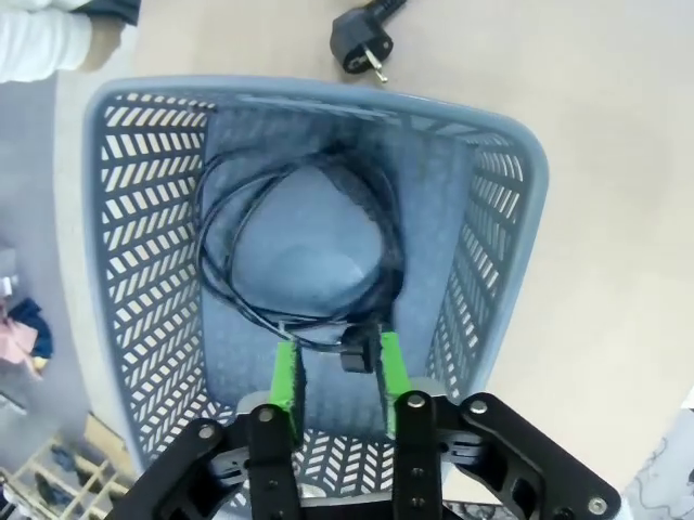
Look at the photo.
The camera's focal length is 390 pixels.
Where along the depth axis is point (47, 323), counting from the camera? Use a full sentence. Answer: Point (47, 323) is at a depth of 1.681 m.
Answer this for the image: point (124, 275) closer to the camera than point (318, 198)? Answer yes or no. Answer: Yes
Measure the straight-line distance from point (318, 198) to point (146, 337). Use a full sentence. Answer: The Euclidean distance from point (318, 198) to point (146, 337) measures 0.164 m.
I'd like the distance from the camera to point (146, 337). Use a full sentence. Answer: From the look of it, point (146, 337) is 0.259 m from the camera.
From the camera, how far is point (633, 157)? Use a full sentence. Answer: Point (633, 157) has a depth from the camera of 0.234 m.
